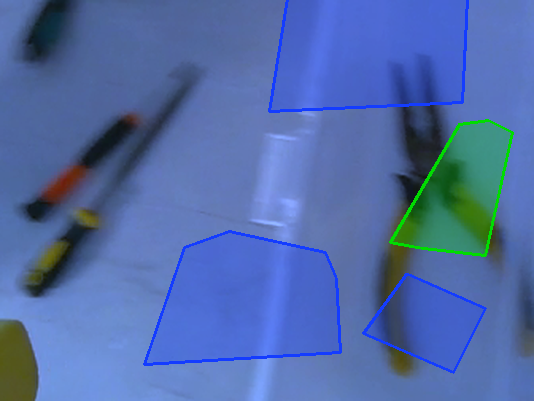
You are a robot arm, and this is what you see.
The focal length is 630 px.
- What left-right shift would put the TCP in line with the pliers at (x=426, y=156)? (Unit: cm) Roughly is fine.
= right 5
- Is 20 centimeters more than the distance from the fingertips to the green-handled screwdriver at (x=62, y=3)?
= nope
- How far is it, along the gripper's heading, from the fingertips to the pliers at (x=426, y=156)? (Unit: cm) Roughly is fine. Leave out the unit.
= 21
